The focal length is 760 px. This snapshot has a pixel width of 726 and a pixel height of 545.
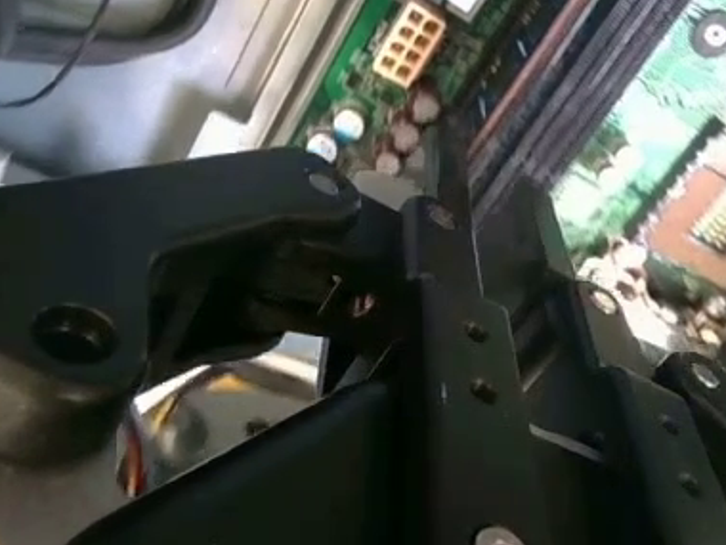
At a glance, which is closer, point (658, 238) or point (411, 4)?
point (411, 4)

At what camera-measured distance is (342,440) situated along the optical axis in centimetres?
7.9

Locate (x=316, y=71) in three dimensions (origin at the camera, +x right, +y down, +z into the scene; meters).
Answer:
(-0.012, -0.053, 0.199)

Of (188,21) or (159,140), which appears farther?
(159,140)

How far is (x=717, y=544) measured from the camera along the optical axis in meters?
0.074

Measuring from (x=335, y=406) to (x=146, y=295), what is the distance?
2.3 cm

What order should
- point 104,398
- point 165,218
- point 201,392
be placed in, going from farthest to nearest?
point 201,392, point 165,218, point 104,398

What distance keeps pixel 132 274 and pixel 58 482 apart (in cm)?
2.0

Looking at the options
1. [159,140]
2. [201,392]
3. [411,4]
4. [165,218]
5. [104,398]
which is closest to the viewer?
[104,398]

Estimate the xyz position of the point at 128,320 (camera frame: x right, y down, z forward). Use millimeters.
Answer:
(-21, 4, 73)

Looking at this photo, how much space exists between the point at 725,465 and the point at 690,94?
0.396 feet

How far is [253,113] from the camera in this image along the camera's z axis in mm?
207

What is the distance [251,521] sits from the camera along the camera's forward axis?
0.067m

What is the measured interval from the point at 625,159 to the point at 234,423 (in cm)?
15.9

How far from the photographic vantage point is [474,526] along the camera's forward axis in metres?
0.065

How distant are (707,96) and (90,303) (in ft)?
0.555

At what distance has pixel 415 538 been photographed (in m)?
0.066

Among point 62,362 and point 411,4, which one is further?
point 411,4

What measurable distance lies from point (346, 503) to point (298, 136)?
0.141 m

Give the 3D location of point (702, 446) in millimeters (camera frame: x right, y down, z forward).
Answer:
(41, 21, 88)

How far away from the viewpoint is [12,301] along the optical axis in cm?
7.0

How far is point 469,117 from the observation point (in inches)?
6.76

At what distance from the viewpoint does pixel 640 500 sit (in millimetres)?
77
